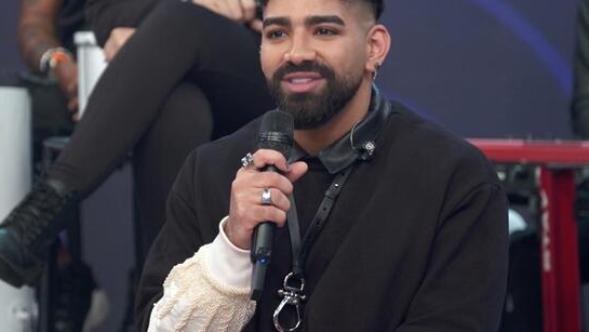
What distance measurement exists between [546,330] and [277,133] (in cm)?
250

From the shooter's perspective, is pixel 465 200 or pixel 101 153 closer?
pixel 465 200

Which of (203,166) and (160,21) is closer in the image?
(203,166)

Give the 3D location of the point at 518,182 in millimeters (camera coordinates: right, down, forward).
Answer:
(493, 36, 6762)

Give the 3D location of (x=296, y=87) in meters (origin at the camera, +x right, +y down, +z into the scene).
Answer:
(0.00, -0.12, 4.63)

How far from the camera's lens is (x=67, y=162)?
6.29 meters

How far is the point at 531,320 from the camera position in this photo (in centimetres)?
815

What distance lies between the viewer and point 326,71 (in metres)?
4.65

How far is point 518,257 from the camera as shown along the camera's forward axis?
8260mm

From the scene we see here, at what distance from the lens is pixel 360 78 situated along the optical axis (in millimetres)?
4740

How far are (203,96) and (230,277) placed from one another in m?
2.16

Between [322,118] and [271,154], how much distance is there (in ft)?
1.71

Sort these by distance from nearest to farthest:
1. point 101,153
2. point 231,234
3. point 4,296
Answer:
point 231,234 → point 101,153 → point 4,296

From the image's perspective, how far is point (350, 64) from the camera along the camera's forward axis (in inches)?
185

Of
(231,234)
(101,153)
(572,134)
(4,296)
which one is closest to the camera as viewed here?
(231,234)

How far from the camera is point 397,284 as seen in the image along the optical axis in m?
4.48

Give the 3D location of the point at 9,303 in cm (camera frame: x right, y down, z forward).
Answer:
(-72, 34, 768)

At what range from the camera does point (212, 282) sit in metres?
4.38

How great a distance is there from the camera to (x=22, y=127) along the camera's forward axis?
7.83 meters

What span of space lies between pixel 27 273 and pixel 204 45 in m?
0.61

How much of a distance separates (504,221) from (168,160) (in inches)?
74.3

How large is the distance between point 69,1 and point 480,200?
469 centimetres
